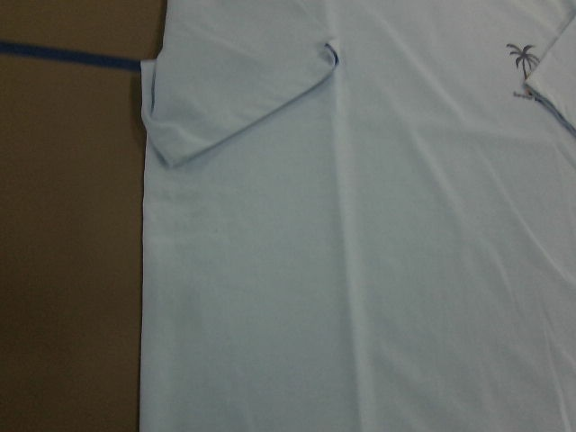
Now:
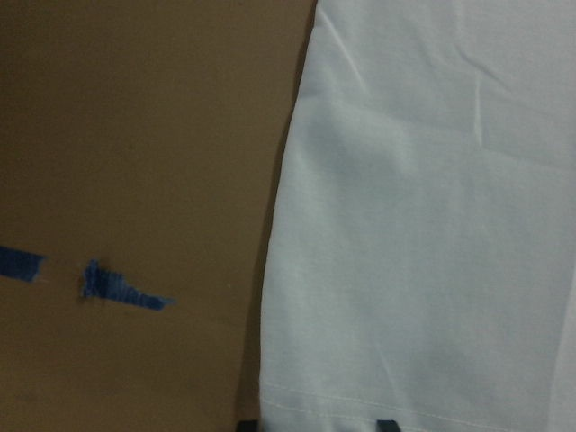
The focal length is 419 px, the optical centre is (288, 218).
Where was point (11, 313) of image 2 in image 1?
out of view
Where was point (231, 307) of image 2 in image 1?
out of view
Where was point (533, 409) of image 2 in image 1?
out of view
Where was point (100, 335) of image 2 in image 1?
out of view
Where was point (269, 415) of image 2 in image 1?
out of view
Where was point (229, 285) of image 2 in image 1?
out of view
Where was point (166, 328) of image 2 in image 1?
out of view
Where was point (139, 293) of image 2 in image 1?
out of view
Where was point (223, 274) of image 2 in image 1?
out of view
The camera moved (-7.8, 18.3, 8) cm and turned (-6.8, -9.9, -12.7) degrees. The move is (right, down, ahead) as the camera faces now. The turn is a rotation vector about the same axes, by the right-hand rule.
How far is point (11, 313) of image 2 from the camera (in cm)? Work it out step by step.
In image 1: out of view, so can't triangulate
Depth ≈ 15.1 cm
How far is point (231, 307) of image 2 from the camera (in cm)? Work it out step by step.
In image 1: out of view, so can't triangulate
Depth ≈ 16.4 cm
